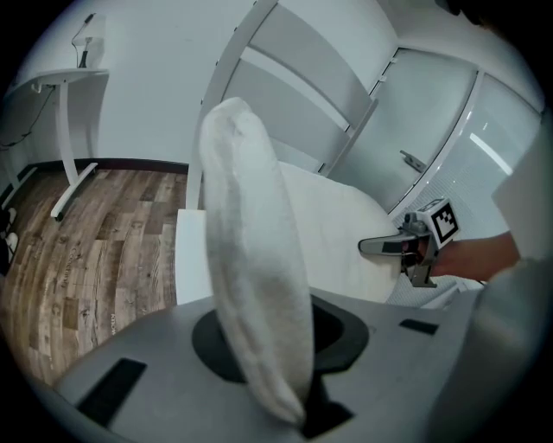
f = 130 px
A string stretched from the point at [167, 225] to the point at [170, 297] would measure 41.4 cm.
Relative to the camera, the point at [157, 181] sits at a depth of 80.8 cm.
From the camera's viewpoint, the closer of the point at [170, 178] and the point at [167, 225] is the point at [167, 225].
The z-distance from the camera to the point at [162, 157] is 83.2 cm.
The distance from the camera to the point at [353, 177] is 120.9 cm.
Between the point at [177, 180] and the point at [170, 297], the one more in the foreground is the point at [170, 297].
